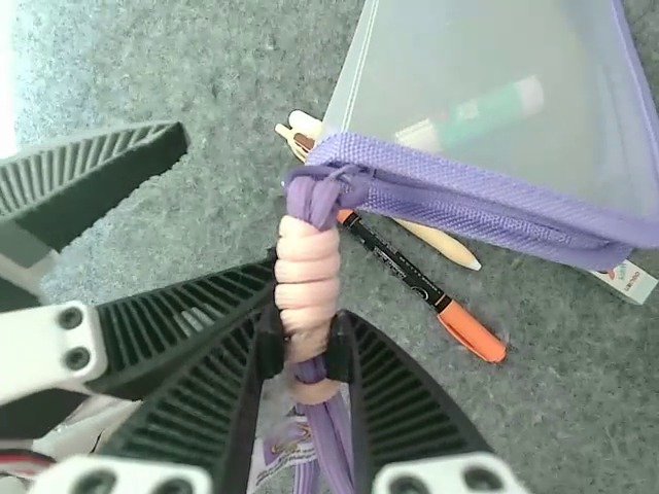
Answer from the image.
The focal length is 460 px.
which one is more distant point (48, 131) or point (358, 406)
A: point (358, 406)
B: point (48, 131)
B: point (48, 131)
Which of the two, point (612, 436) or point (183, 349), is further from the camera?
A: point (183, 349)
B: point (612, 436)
B: point (612, 436)
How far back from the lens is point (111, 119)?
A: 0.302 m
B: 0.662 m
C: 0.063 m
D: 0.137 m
A: 0.302 m
